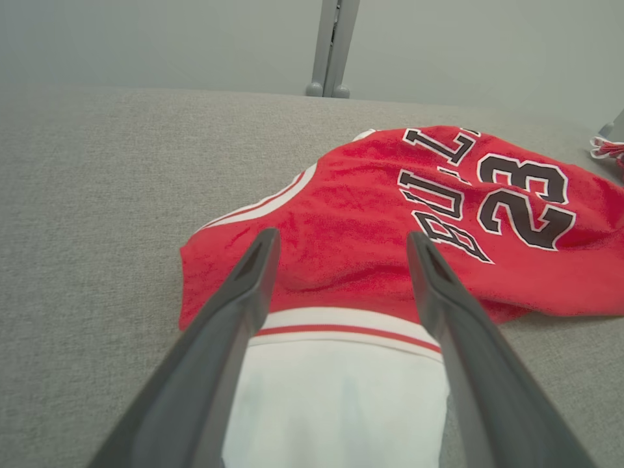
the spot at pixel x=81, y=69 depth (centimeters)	61.4
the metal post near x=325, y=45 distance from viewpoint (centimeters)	67.5
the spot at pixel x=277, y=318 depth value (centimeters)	17.2
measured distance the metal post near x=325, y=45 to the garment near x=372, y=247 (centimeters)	64.3
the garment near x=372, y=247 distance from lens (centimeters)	18.9
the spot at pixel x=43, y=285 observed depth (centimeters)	18.0
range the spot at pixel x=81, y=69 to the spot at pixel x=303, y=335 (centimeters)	72.9
